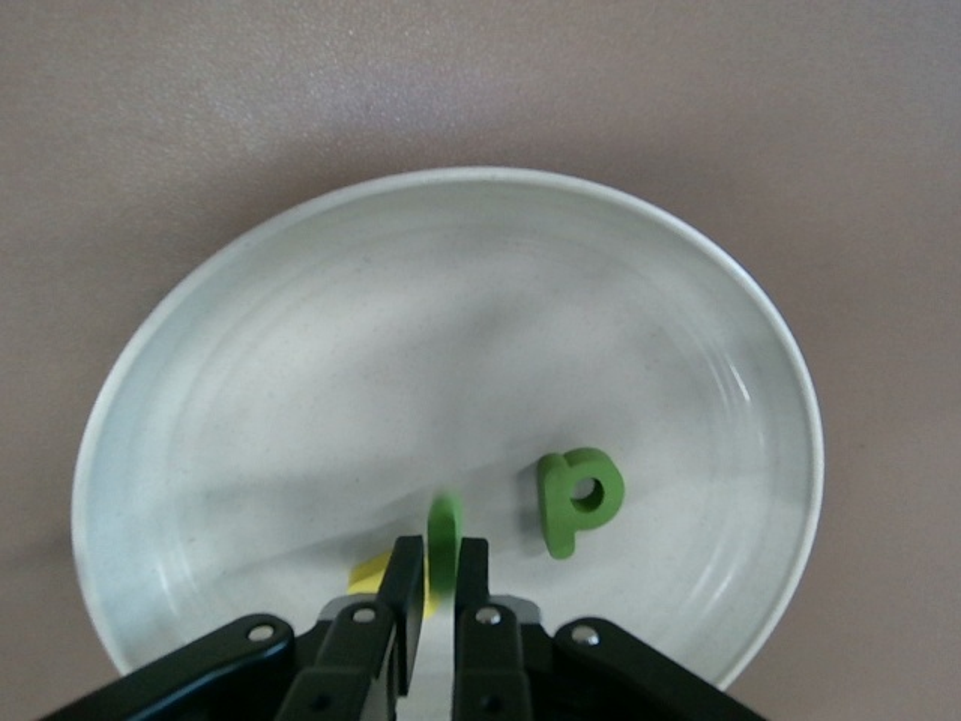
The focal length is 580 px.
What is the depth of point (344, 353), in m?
0.155
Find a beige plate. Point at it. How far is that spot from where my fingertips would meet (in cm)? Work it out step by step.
Where the fingertips would meet: at (445, 574), depth ≈ 16.4 cm
Beige plate: at (452, 301), depth ≈ 15.4 cm
Forward = object depth - fingertip depth = 15.4 - 16.4 = -1.0 cm
Right of the fingertips ≈ 0.2 cm
Down from the fingertips ≈ -7.6 cm
Distance = √(forward² + right² + down²) = √((-1.0)² + 0.2² + (-7.6)²) = 7.7 cm
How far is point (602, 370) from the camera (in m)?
0.166
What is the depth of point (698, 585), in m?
0.185
